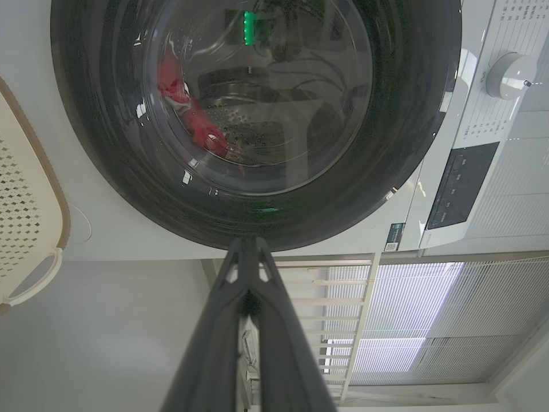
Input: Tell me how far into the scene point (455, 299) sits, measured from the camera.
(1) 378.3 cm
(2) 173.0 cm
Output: 2
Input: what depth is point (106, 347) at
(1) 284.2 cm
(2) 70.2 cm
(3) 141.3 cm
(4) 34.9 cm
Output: 2
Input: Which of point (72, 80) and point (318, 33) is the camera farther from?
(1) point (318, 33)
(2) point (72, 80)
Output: 1
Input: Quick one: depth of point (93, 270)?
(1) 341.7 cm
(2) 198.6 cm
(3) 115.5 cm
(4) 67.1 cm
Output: 4
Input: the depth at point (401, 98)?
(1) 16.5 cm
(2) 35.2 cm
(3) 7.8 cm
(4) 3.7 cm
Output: 2
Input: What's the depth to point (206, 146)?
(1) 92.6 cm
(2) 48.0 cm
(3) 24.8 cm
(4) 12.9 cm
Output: 2
